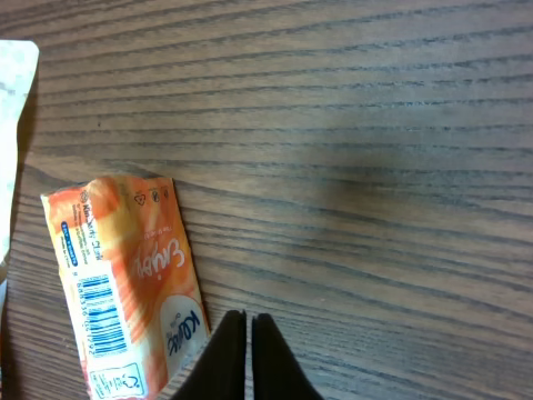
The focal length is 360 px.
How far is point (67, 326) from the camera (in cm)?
18.3
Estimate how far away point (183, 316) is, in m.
0.144
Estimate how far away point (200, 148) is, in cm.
15.7
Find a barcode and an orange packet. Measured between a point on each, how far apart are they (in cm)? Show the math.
Barcode: at (103, 322), depth ≈ 11.8 cm
Orange packet: at (113, 217), depth ≈ 11.8 cm
Difference across the image ≈ 3.5 cm
Depth difference = 11.8 - 11.8 = 0.0 cm
Total distance = sqrt(difference across the image^2 + depth difference^2) = sqrt(3.5^2 + 0.0^2) = 3.5 cm
